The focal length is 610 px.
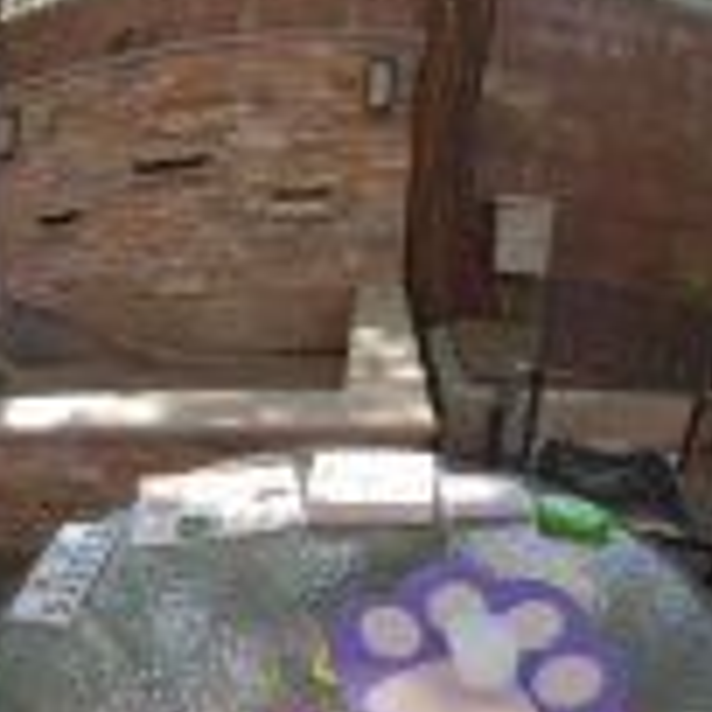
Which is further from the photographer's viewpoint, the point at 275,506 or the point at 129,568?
the point at 275,506

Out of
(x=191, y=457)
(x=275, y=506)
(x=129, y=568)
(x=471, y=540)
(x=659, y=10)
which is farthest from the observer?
(x=659, y=10)

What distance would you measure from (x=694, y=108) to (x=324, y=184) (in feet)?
7.51

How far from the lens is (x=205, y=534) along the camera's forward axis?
667 mm

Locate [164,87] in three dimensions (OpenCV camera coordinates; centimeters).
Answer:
(-110.4, -154.4, 303.5)

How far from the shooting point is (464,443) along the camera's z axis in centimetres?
247.1

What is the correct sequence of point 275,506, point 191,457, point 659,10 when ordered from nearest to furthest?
point 275,506 < point 191,457 < point 659,10

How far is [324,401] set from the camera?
170.9 centimetres

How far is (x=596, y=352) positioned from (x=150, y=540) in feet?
4.14

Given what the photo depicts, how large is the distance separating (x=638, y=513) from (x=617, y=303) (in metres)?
0.57

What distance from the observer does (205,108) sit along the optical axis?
3.08m

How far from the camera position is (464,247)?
324.2 centimetres

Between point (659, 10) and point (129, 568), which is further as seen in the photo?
point (659, 10)

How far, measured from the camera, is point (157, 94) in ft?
10.01

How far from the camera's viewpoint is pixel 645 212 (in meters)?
3.43

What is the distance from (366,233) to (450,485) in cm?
268.0

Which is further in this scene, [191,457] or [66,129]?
[66,129]

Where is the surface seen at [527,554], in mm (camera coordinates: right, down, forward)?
(186, 215, 625)

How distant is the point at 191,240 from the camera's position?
3.31 m

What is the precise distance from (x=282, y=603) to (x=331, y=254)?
2878 millimetres

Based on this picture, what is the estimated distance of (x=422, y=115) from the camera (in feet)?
9.90

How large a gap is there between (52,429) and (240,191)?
1957 mm

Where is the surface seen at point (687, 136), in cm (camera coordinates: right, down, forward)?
(193.9, -149.7, 324.0)
